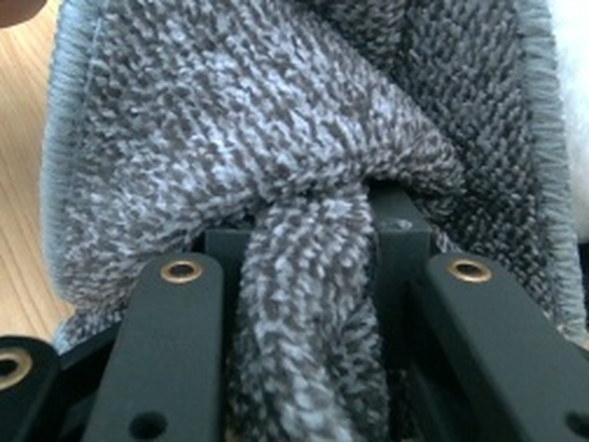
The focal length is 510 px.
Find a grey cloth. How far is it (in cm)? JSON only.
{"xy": [305, 47], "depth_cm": 8.2}
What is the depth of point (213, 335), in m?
0.060
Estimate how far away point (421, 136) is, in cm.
8.9
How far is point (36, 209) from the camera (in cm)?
22.5
